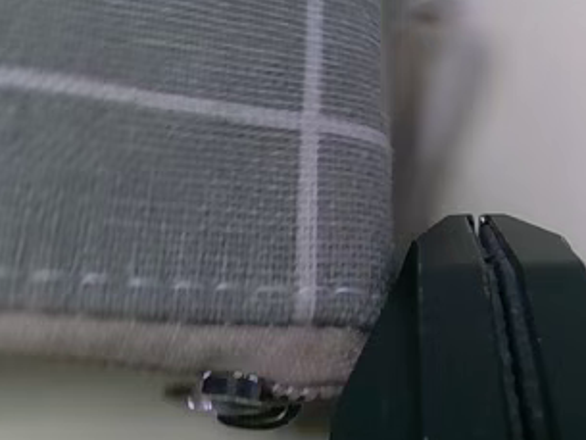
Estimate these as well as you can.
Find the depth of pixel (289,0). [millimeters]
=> Approx. 97 mm.
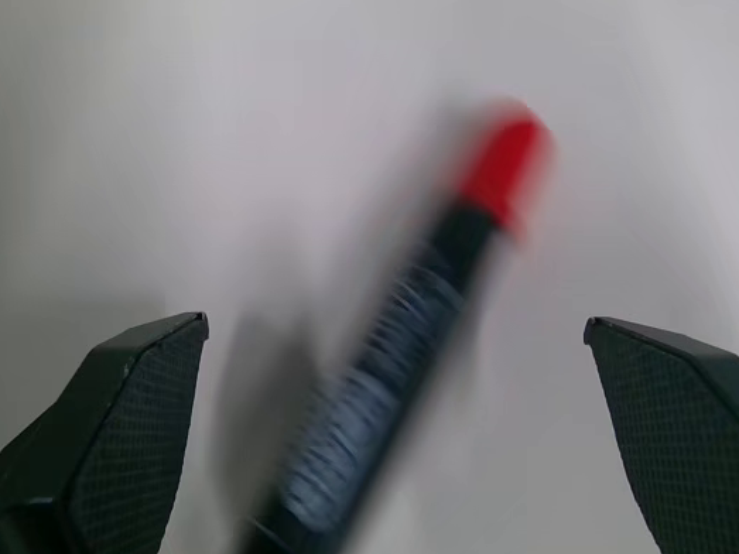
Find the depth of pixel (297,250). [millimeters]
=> Approx. 130 mm.
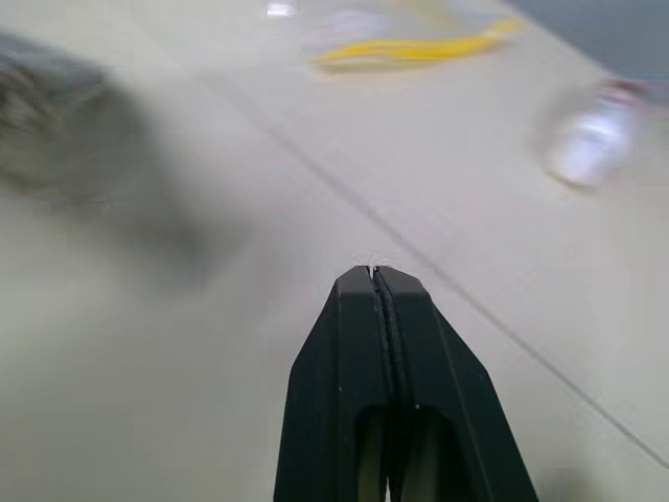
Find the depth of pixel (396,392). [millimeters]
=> Approx. 60 mm.
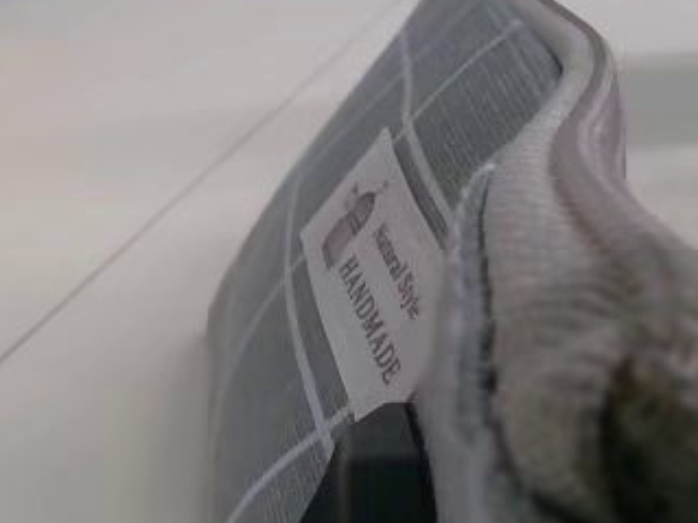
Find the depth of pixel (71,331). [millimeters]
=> Approx. 271 mm.
